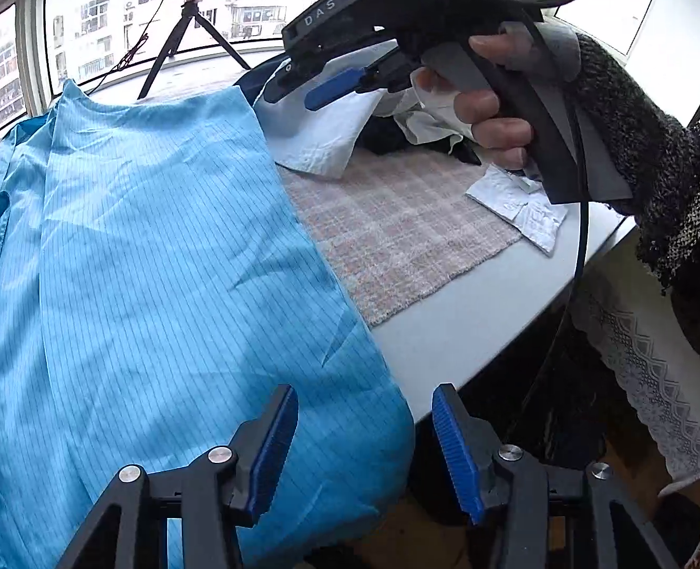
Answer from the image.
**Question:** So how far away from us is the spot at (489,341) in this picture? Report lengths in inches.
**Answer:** 9 inches

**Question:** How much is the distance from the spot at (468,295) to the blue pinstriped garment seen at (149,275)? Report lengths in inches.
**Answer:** 10 inches

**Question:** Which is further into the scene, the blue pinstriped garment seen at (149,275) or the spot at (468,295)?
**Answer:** The spot at (468,295)

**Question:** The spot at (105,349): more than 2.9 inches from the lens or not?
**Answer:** Yes

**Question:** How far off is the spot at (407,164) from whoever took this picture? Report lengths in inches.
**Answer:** 13 inches

